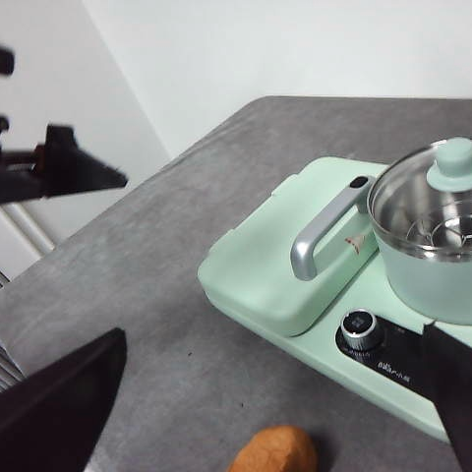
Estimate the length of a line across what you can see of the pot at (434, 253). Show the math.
True span: about 16.2 cm
Edge pixels: (418, 149), (446, 321)
Apparent span = sqrt((446 - 418)^2 + (321 - 149)^2) = 174 px
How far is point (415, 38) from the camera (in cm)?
77.1
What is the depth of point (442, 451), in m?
0.367
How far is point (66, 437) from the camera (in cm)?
9.4
